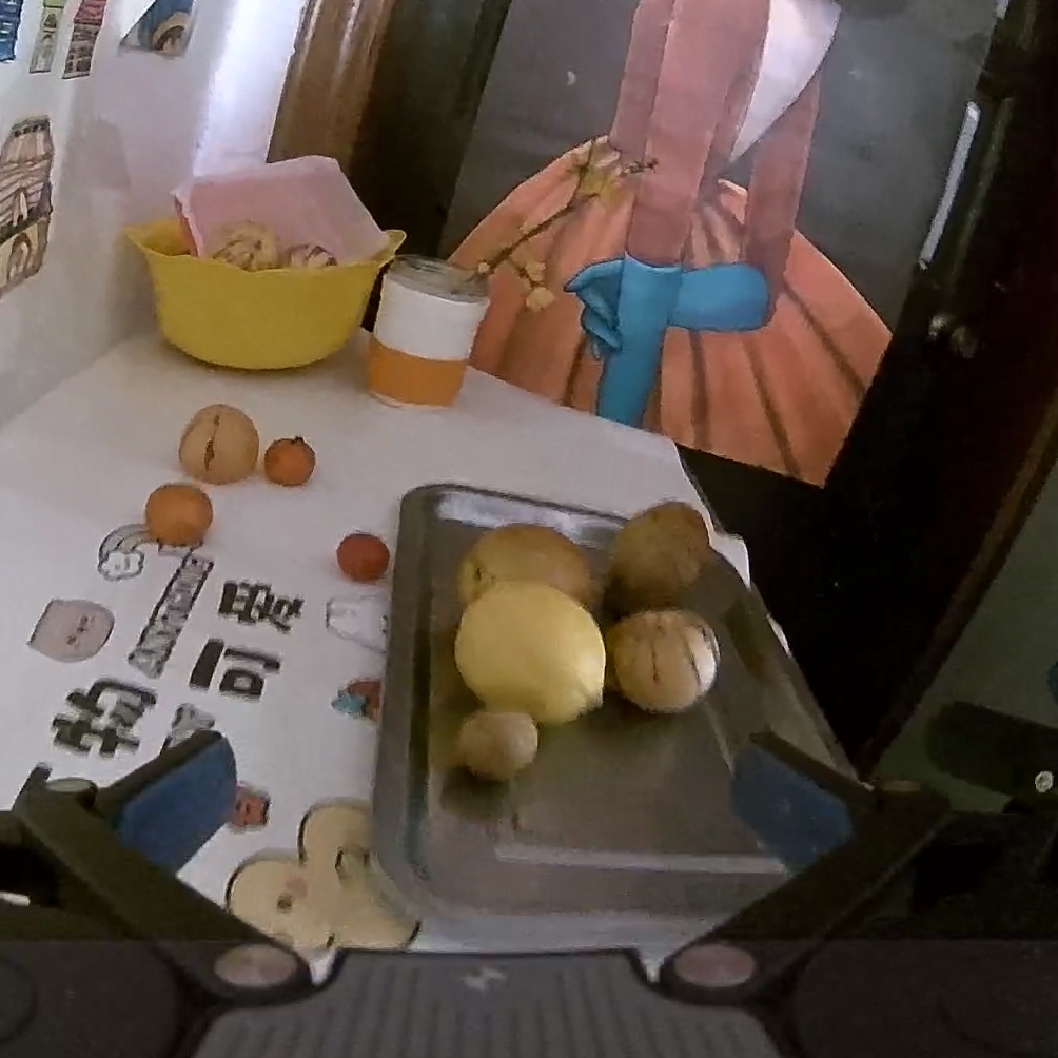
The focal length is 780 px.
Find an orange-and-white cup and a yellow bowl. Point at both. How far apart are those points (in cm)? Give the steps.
Orange-and-white cup: pixel (434, 306), depth: about 54.5 cm
Yellow bowl: pixel (223, 315), depth: about 50.7 cm
Offset across the image: about 14.6 cm
Depth offset = 54.5 - 50.7 = 3.8 cm
Total distance = sqrt(offset across the image^2 + depth offset^2) = sqrt(14.6^2 + 3.8^2) = 15.1 cm
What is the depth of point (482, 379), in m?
0.69
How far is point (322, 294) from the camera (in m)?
0.52
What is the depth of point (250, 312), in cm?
50.5
